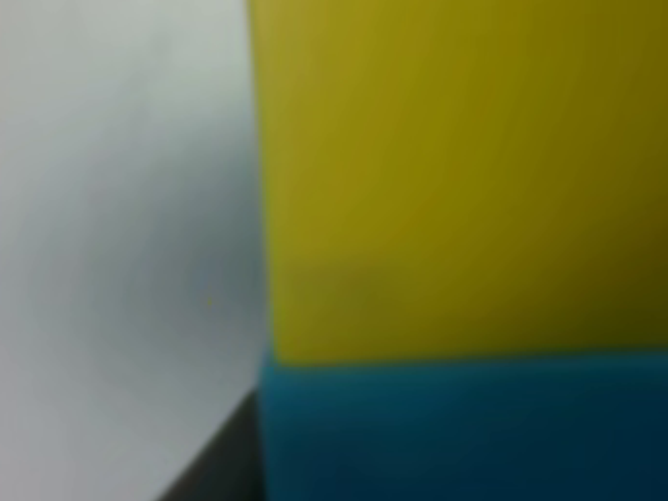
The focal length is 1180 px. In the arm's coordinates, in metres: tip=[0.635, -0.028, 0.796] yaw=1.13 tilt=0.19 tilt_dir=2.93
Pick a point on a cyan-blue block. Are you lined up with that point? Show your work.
Cyan-blue block: at (538, 480)
Where the gripper would land: (488, 445)
Offset right in the image ≈ 0.005 m
Offset up in the image ≈ 0.007 m (measured parallel to the ground, though from here the point appears below the landing spot)
Image right, in the arm's axes = (cos(yaw), sin(yaw)) = (cos(1.13), sin(1.13)) = (0.427, 0.904)
Image up, in the arm's axes = (-sin(yaw), cos(yaw)) = (-0.904, 0.427)
Move = offset right · image right + offset up · image up = 0.005 · (0.427, 0.904) + 0.007 · (-0.904, 0.427) = (-0.004, 0.008) m
Goal = tip + move = (0.635, -0.028) + (-0.004, 0.008) = (0.631, -0.020) m
Distance to move = √((-0.004)² + 0.008²) = 0.009 m
Lined up (within 0.02 m)? 0.009 < 0.02, so yes
